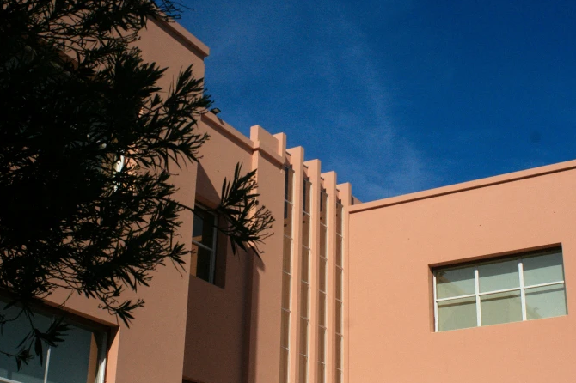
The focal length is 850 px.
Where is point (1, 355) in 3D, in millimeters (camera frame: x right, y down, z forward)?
(-2720, 1554, 8066)

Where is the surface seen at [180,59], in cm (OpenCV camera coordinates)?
(-142, -173, 1111)

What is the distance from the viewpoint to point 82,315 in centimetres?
885

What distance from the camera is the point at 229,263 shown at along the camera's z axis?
1286 cm

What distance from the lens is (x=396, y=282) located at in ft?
49.4

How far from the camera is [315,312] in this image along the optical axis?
1426 centimetres

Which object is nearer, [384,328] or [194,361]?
[194,361]

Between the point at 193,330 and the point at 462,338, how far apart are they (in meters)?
4.80

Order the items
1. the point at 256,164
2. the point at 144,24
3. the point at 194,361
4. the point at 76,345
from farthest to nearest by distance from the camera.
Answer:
1. the point at 256,164
2. the point at 194,361
3. the point at 76,345
4. the point at 144,24

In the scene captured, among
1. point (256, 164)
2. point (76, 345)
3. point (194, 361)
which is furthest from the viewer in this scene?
point (256, 164)

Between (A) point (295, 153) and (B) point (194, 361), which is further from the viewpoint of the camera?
(A) point (295, 153)

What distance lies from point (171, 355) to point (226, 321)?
262 cm

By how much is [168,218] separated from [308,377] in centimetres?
886

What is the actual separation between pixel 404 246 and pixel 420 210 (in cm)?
71

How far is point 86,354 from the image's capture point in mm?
9014

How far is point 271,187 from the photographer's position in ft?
46.0

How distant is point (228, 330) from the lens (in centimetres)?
1249

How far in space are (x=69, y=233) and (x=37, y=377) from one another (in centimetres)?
393

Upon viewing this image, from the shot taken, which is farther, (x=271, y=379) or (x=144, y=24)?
(x=271, y=379)

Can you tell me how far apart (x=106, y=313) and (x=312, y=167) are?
6.92m

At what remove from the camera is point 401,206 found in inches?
612

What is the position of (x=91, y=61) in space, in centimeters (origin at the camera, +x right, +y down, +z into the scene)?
(-129, -86, 558)

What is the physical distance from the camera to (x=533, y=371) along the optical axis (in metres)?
13.3
